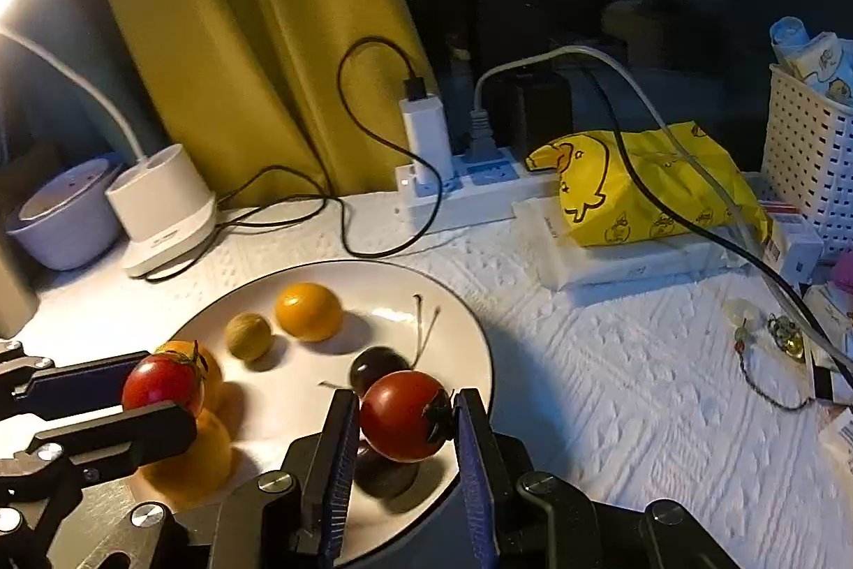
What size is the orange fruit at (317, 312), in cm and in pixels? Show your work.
Real span ≈ 3.7 cm
Endpoints: (275, 312), (343, 312)
Apparent span = 343 − 275 = 68 px
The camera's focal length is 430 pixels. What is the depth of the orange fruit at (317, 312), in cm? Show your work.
Distance = focal length × real span / apparent span = 430 × 3.7 / 68 = 23.4 cm
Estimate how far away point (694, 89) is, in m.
0.361
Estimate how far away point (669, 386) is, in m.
0.171
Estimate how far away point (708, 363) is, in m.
0.173
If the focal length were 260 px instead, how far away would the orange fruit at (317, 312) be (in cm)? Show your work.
Distance = focal length × real span / apparent span = 260 × 3.7 / 68 = 14.1 cm
